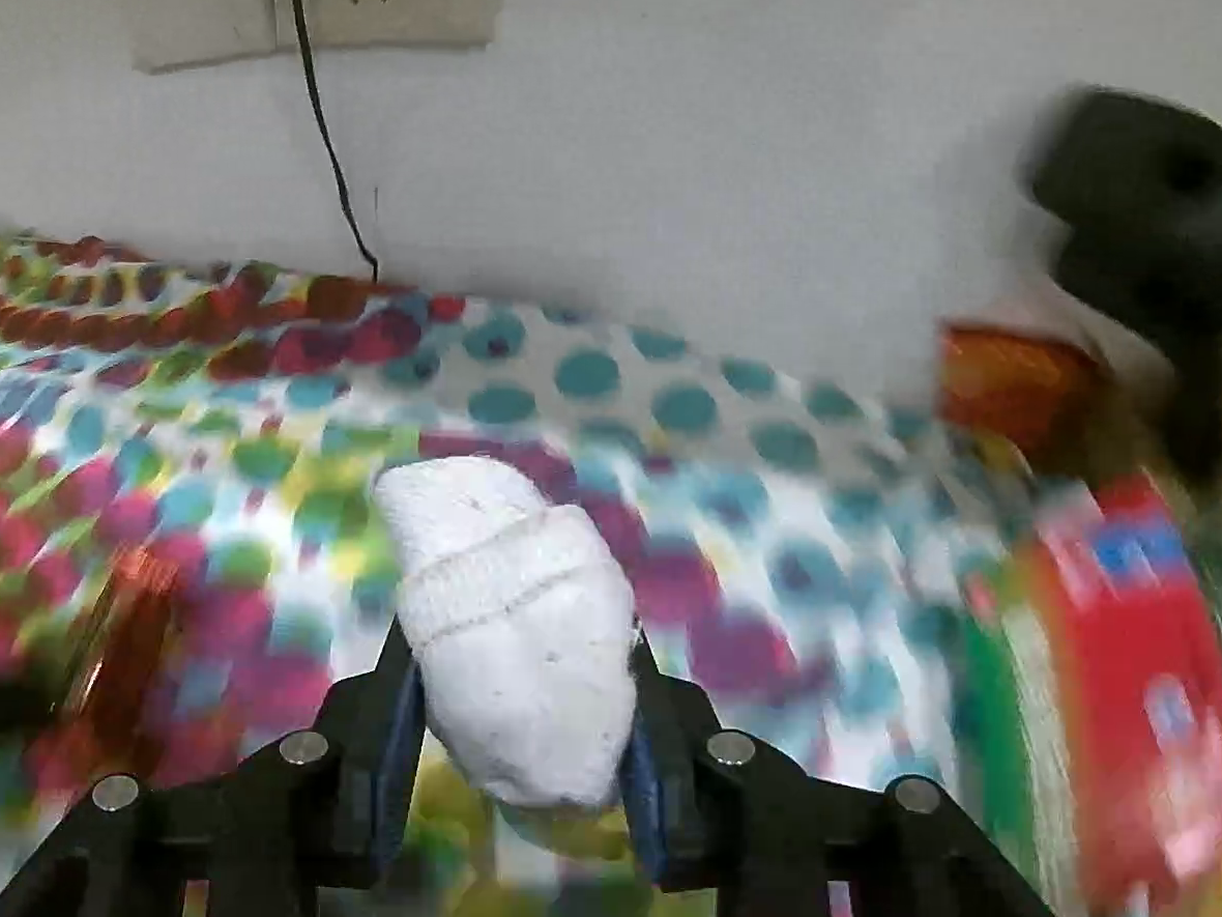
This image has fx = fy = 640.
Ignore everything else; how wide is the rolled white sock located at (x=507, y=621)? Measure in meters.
0.035 meters.
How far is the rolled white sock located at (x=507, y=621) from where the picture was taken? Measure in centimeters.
9.3 centimeters.
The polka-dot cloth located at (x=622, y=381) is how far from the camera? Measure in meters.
0.222 meters.
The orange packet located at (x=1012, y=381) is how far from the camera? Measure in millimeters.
209 millimeters.
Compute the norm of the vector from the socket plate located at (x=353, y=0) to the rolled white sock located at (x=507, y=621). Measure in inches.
8.8 inches.
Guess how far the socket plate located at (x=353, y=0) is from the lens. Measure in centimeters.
18.6 centimeters.
